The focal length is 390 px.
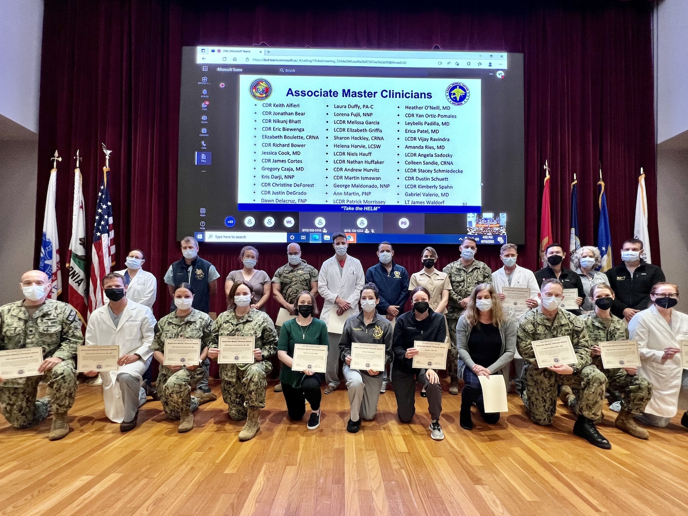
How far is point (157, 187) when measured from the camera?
5.60 meters

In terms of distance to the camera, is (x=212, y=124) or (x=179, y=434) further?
(x=212, y=124)

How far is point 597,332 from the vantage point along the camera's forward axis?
3473 millimetres

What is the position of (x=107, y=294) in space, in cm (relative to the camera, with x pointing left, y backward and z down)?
(214, -355, 33)

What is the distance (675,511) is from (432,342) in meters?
1.72

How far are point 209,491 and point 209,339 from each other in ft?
4.74

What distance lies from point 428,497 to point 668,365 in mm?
2540

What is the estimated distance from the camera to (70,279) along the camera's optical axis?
5.34 meters

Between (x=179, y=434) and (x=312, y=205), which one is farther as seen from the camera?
(x=312, y=205)

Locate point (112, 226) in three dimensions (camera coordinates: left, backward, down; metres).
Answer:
(3.21, -5.43, -0.43)

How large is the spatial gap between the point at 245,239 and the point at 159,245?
1.30 metres

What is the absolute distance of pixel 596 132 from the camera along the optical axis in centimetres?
569

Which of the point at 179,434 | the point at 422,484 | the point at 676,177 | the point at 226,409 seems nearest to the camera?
the point at 422,484

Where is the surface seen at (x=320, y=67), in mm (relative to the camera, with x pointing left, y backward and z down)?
(329, -5450, -2665)

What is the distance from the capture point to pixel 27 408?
3.29 meters

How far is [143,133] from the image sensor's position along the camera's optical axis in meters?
5.64

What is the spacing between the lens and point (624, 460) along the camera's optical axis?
2731mm

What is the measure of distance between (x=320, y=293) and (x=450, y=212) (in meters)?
2.14

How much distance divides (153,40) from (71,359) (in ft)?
15.2

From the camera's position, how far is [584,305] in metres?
4.49

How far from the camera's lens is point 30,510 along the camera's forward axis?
2.13 meters

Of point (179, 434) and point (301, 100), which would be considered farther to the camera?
point (301, 100)

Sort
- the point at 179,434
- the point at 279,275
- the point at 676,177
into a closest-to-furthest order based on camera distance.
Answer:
1. the point at 179,434
2. the point at 279,275
3. the point at 676,177
